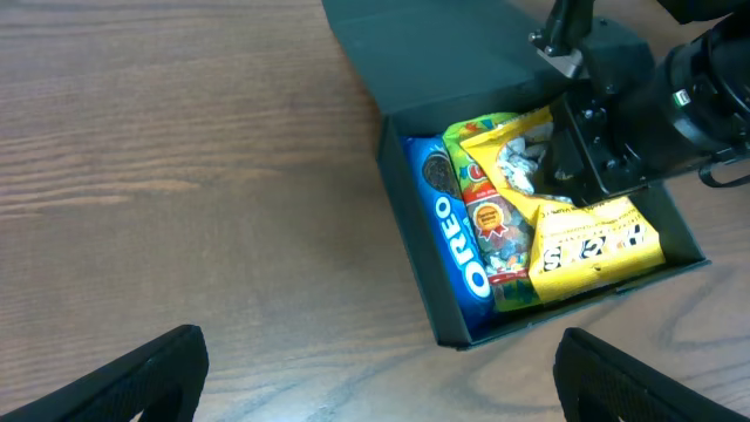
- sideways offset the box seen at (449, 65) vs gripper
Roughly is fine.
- 6 cm to the right, roughly.
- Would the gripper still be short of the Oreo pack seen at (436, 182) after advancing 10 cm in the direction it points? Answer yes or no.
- Yes
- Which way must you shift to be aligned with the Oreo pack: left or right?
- Right, that's it.
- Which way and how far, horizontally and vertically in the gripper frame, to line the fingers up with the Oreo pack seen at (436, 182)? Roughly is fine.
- It's 5 cm to the right and 5 cm down in the gripper's frame.
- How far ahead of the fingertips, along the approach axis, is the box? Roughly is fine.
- Around 29 cm to go.
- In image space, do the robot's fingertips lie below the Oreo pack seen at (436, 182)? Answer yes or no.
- Yes.
